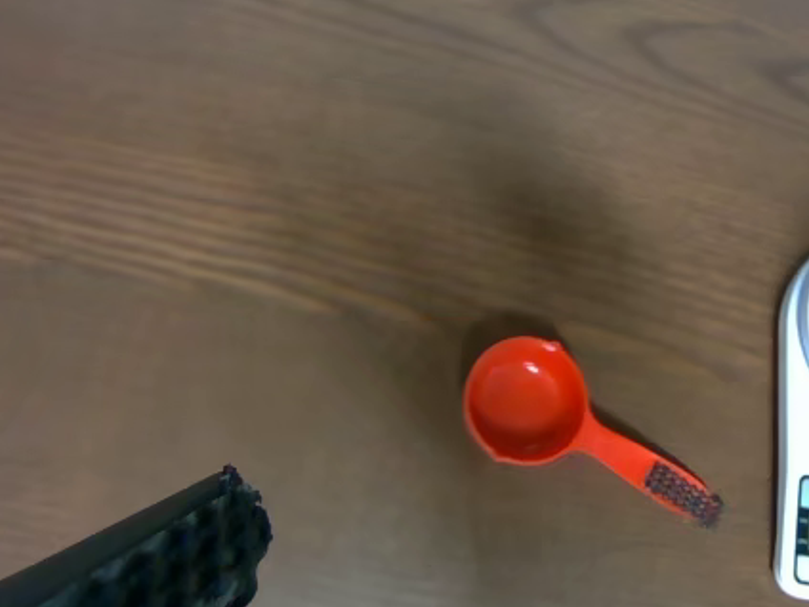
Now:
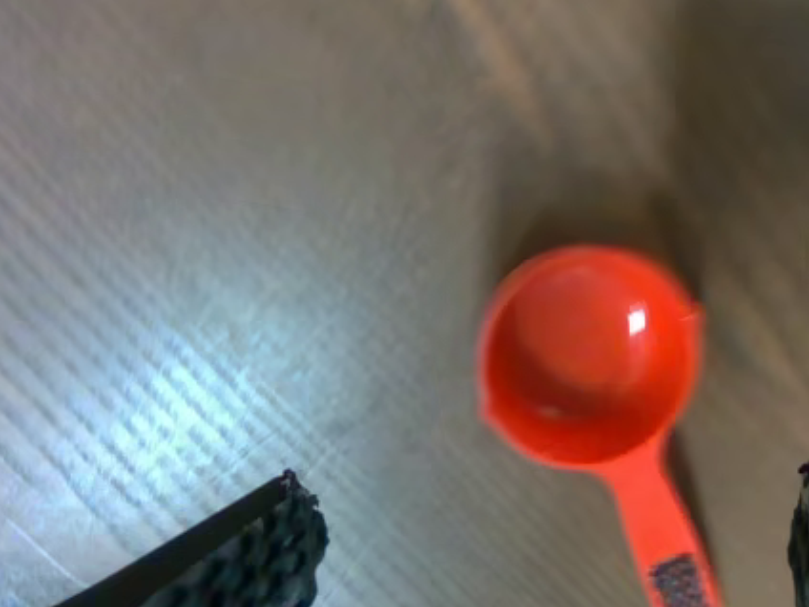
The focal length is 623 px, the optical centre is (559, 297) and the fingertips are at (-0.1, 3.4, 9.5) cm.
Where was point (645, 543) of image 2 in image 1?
[628, 471]
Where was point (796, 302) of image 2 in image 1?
[612, 310]
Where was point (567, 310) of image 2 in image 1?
[503, 393]
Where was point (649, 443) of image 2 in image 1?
[586, 419]
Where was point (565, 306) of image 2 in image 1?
[501, 392]
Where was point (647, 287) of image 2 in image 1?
[525, 350]
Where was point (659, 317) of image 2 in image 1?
[543, 360]
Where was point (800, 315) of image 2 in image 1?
[620, 315]
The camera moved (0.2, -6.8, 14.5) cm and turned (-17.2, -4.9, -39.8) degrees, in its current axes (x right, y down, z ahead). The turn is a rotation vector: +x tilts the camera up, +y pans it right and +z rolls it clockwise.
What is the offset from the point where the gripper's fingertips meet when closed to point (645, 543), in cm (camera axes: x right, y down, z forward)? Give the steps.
In image 1: (628, 471)
Lens distortion: small
Corrected for the turn = (628, 471) rotated by (17.2, 4.9, 39.8) degrees = (613, 315)
Parallax in y = 315 − 543 = -228 px
Pixels from centre = 315 − 297 = 18 px
Depth = (focal length × move down − pixels from centre × move ahead) / parallax = (623 × (-6.8) − 18 × 14.5) / (-228) = (-4236.4 − 261) / (-228) = -4497.4 / (-228) = 19.7 cm
Right of the camera = (x − centre x) × depth / focal length = (645 − 559) × 19.7 / 623 = 2.7 cm
Down from the camera = (y − centre y) × depth / focal length = (543 − 297) × 19.7 / 623 = 7.8 cm
Offset = (right, down, depth) − fingertips = (2.7, 7.8, 19.7) − (-0.1, 3.4, 9.5) = (2.8, 4.4, 10.2) cm
If I closed now, would that point be between the fingertips? no
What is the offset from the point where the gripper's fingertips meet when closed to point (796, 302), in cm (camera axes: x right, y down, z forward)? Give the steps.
In image 1: (612, 310)
Lens distortion: small
Corrected for the turn = (612, 310) rotated by (17.2, 4.9, 39.8) degrees = (707, 184)
Parallax in y = 184 − 302 = -118 px
Pixels from centre = 184 − 297 = -113 px
Depth = (focal length × move down − pixels from centre × move ahead) / parallax = (623 × (-6.8) − (-113) × 14.5) / (-118) = (-4236.4 − (-1638.5)) / (-118) = -2597.9 / (-118) = 22.0 cm
Right of the camera = (x − centre x) × depth / focal length = (796 − 559) × 22.0 / 623 = 8.4 cm
Down from the camera = (y − centre y) × depth / focal length = (302 − 297) × 22.0 / 623 = 0.2 cm
Offset = (right, down, depth) − fingertips = (8.4, 0.2, 22.0) − (-0.1, 3.4, 9.5) = (8.5, -3.2, 12.5) cm
If I closed now, would that point be between the fingertips? no
